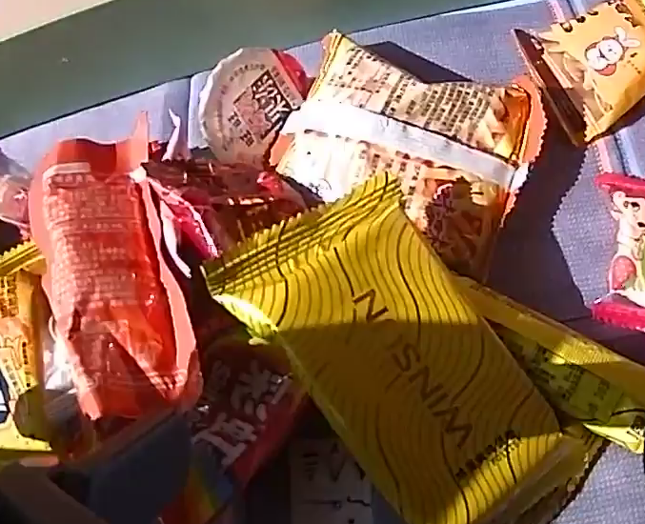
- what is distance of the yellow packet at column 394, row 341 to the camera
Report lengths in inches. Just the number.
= 7.9
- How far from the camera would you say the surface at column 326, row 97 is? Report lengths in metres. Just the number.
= 0.258
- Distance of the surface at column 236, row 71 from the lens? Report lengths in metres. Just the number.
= 0.267
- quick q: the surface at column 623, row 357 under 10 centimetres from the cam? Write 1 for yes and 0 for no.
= 0
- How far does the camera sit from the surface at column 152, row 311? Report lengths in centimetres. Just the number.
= 23.4
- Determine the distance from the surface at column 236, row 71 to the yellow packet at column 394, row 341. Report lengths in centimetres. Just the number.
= 12.9
